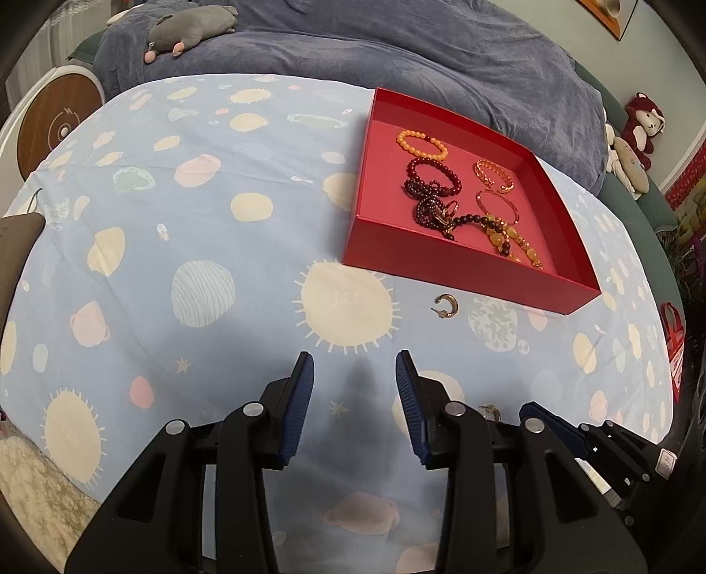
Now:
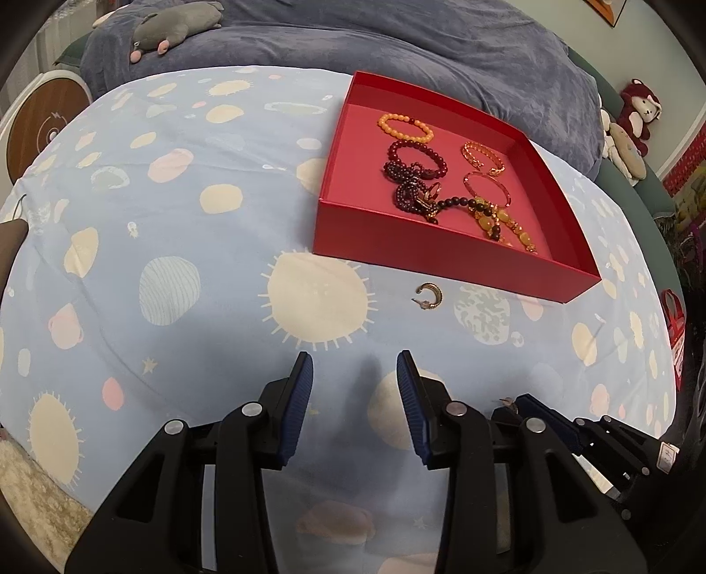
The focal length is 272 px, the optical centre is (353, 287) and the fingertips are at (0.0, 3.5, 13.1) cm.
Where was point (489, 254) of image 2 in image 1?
[499, 269]
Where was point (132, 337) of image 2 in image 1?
[164, 337]
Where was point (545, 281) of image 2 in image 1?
[549, 294]
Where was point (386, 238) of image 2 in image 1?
[411, 253]
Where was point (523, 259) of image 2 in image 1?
[530, 273]
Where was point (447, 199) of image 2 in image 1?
[462, 216]
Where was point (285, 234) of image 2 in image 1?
[315, 244]
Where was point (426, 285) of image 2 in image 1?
[444, 296]
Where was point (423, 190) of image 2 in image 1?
[441, 207]
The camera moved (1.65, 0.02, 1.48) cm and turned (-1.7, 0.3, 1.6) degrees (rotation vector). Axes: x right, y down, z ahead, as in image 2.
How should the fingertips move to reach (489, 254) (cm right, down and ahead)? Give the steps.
In image 1: (499, 269)
Lens distortion: too large to triangulate
Estimated depth ≈ 15.5 cm
Right of the camera ≈ 8.5 cm
Down from the camera ≈ -2.0 cm
From the fingertips = (right, down, depth) - fingertips = (8.5, -2.0, 15.5) - (0.0, 3.5, 13.1) = (8.5, -5.5, 2.4) cm
Would closing now pinch that exact spot? no
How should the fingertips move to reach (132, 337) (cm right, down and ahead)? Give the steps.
In image 1: (164, 337)
Lens distortion: too large to triangulate
Estimated depth ≈ 12.0 cm
Right of the camera ≈ -13.1 cm
Down from the camera ≈ 3.0 cm
From the fingertips = (right, down, depth) - fingertips = (-13.1, 3.0, 12.0) - (0.0, 3.5, 13.1) = (-13.1, -0.5, -1.1) cm
Would closing now pinch that exact spot? no
